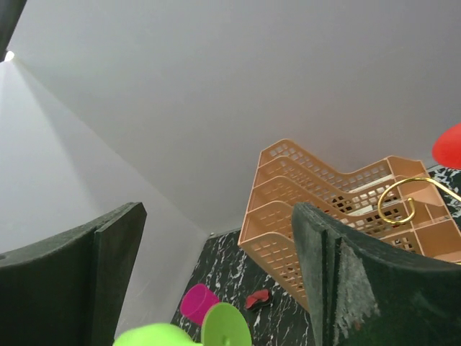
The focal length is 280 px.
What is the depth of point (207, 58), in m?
0.732
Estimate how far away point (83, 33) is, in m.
0.798
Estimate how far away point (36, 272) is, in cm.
6.6
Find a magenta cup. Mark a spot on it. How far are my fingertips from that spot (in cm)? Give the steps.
Where the fingertips would meet: pixel (215, 207), depth ≈ 14.9 cm
Magenta cup: pixel (199, 299), depth ≈ 70.5 cm
Ahead = object depth - fingertip depth = 70.5 - 14.9 = 55.6 cm
Right of the fingertips ≈ -7.2 cm
Down from the fingertips ≈ 29.2 cm
Distance = √(ahead² + right² + down²) = √(55.6² + (-7.2)² + 29.2²) = 63.2 cm
